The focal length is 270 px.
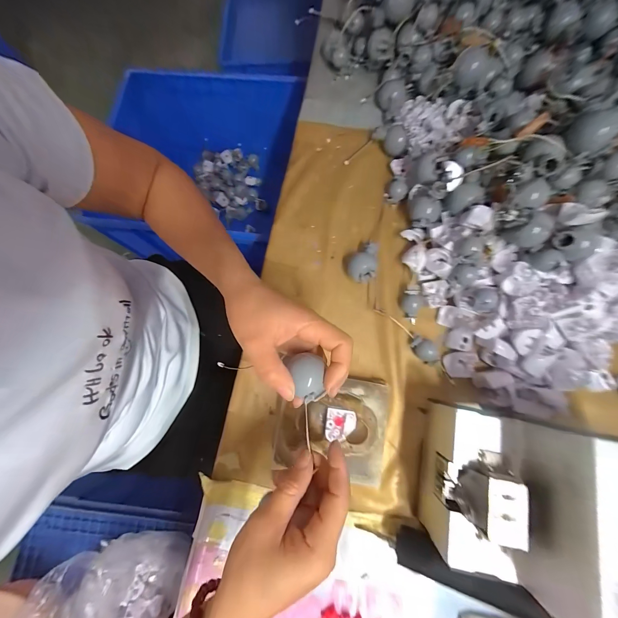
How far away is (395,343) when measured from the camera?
0.332 meters

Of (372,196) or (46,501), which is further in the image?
(372,196)

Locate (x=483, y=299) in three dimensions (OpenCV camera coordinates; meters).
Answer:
(0.187, -0.010, 0.292)

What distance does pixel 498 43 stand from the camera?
34.3 centimetres

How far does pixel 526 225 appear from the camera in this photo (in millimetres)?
274

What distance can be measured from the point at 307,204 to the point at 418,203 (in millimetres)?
143

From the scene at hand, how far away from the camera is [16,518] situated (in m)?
0.161

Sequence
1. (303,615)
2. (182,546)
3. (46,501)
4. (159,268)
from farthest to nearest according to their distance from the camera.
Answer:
(182,546) > (159,268) > (303,615) > (46,501)

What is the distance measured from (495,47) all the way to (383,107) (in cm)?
14.3

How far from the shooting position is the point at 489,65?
34.6 cm

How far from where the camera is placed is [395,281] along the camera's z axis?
14.03 inches

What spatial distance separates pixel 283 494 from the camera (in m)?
0.195

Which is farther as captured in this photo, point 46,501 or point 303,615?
point 303,615

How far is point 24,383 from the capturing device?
16.7 cm

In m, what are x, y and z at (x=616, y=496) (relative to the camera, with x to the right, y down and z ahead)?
(0.191, 0.116, 0.169)

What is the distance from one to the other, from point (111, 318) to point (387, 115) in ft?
1.399

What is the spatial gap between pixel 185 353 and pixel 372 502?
0.288 m

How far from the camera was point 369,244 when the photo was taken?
1.086ft

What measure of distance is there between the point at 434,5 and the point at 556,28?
17.1cm

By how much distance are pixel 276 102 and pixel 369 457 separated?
789mm

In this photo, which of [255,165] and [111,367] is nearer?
[111,367]

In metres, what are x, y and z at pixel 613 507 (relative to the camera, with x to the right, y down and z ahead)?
(0.189, 0.123, 0.169)

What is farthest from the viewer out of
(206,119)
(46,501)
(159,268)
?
(206,119)
